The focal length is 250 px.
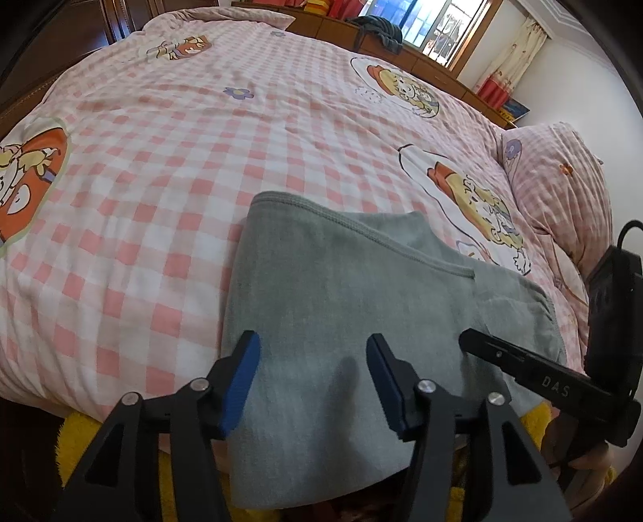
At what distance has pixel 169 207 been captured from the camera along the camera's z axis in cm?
15.1

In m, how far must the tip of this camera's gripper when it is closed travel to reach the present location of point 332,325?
0.014

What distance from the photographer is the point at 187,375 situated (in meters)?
0.108

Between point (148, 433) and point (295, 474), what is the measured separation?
7.0 cm

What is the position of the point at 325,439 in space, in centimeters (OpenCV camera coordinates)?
(0.7, 8.1, 10.2)

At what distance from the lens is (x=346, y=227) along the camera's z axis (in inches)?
6.14

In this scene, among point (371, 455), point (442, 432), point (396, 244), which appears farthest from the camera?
point (396, 244)

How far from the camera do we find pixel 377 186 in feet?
0.836

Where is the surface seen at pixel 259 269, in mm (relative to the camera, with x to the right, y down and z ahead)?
(-28, -3, 129)

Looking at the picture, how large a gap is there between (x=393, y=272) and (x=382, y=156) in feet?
0.762

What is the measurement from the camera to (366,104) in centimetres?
45.4

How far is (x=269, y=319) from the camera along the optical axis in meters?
0.123

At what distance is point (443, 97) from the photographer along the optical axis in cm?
67.5

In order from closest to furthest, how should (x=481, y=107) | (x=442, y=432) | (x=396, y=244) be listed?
(x=442, y=432) → (x=396, y=244) → (x=481, y=107)

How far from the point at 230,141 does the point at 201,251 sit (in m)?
0.147

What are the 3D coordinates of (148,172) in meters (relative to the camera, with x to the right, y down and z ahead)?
(-0.139, -0.087, 0.163)

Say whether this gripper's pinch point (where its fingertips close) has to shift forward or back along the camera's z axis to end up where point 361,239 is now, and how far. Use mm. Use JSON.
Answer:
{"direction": "forward", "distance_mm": 30}

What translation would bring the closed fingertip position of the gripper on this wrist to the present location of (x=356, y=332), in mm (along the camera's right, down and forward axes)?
(26, -2, 7)

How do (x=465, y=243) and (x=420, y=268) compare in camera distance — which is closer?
(x=420, y=268)

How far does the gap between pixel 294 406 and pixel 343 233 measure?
4.13 inches

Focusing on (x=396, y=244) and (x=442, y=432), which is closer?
(x=442, y=432)

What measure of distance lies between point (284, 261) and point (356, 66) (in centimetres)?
80.1

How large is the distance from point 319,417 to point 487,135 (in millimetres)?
1172

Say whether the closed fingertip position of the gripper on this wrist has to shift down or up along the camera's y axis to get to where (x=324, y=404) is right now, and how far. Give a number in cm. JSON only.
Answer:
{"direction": "down", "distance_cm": 3.0}

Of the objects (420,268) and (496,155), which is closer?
(420,268)

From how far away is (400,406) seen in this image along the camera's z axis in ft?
0.228

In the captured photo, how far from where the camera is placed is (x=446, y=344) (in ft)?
0.519
